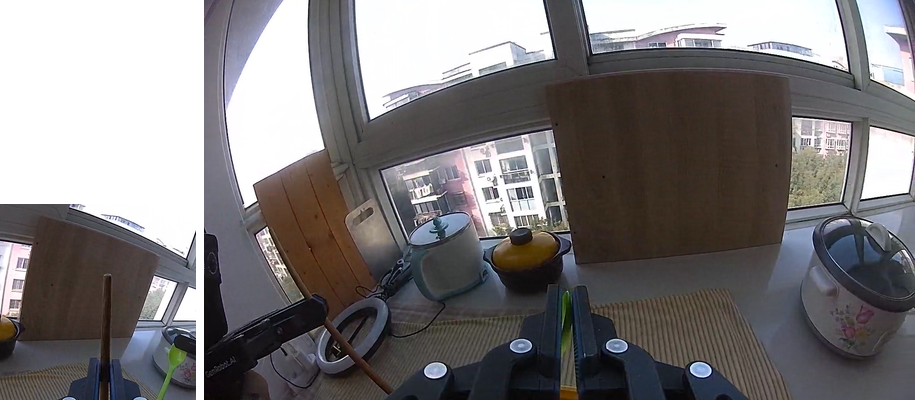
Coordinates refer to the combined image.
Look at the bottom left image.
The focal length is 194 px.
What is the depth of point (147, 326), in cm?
114.3
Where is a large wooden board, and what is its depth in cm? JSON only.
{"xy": [83, 293], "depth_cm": 69.3}
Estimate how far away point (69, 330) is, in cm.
72.7
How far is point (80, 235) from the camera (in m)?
0.590
